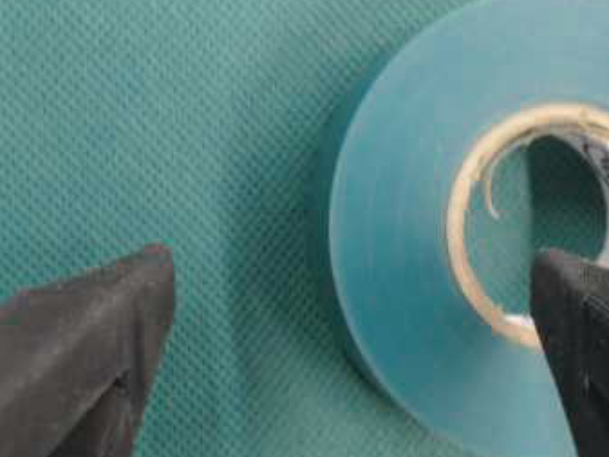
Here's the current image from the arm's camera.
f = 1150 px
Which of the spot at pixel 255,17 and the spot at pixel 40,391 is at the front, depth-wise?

The spot at pixel 40,391.

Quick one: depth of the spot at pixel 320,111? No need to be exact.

18 cm.

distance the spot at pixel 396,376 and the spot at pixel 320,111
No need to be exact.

4 cm.

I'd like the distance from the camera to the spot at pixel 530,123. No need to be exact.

17 cm.

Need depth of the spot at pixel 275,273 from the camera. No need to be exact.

18 cm.

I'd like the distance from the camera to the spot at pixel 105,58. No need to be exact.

17 cm.

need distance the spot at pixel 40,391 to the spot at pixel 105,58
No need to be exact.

7 cm.

